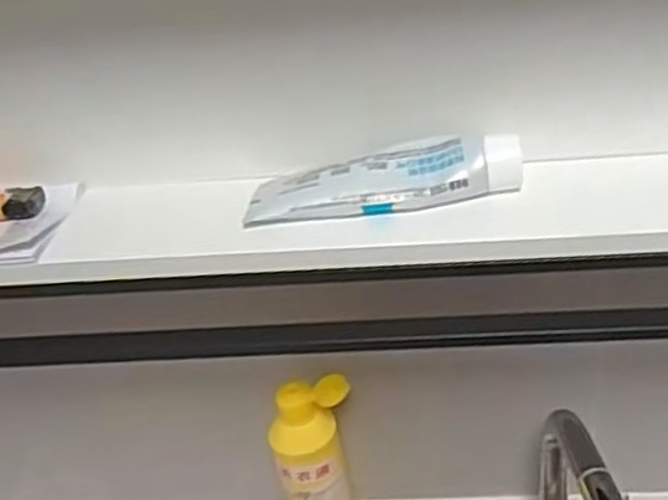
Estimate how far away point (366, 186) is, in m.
0.479
